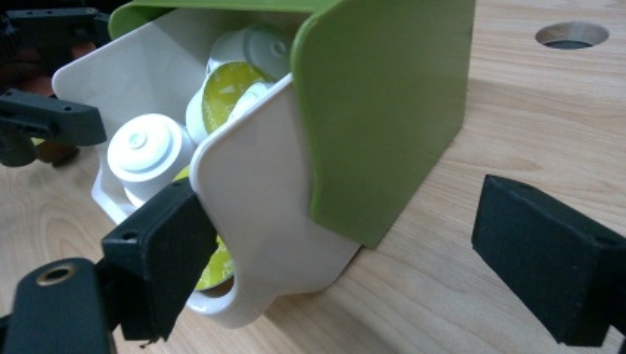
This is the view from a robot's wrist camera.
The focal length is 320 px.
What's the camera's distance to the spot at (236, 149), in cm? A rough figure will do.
About 8 cm.
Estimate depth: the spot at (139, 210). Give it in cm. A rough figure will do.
The camera is 7 cm from the spot at (139, 210).
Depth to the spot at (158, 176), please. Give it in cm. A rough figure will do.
About 16 cm from the camera.
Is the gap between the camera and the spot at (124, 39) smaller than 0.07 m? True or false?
false
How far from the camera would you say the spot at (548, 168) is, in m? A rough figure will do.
Looks like 0.19 m.
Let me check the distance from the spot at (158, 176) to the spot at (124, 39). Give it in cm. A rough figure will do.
I get 8 cm.
